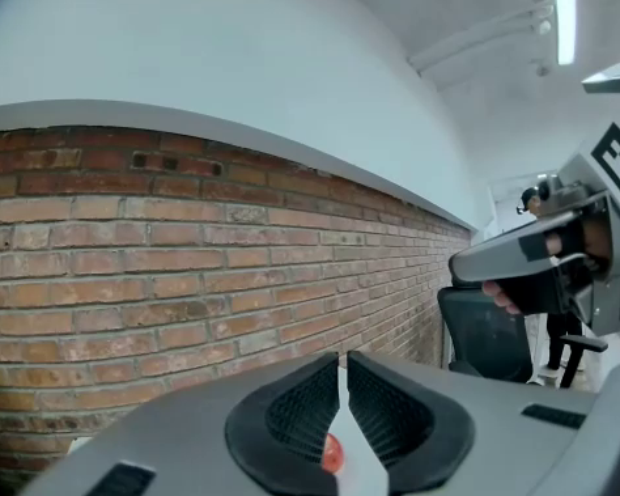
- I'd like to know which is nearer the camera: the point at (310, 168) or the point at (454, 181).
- The point at (310, 168)
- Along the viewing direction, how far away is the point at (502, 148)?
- 1852 mm
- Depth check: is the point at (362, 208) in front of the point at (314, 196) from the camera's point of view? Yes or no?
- No
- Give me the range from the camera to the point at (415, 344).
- 977 mm
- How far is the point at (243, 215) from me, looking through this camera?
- 520 mm
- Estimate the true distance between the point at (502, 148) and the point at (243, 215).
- 3427 mm
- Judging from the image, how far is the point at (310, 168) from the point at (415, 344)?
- 1096 mm
